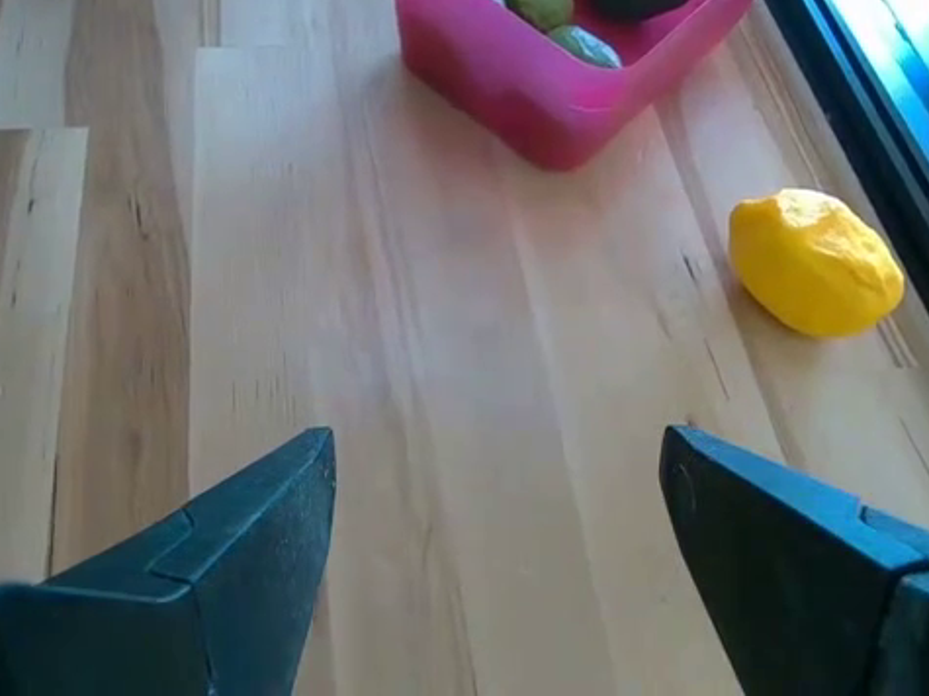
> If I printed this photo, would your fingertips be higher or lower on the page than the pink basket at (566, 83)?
lower
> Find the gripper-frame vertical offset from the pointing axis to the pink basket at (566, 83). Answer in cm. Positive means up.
+6.5
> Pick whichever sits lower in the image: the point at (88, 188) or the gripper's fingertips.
the gripper's fingertips
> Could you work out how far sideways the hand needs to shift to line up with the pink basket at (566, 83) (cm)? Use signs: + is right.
+3.3
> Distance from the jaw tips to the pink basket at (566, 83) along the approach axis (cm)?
16.6
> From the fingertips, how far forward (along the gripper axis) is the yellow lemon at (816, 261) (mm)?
139
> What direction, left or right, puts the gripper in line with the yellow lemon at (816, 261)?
right
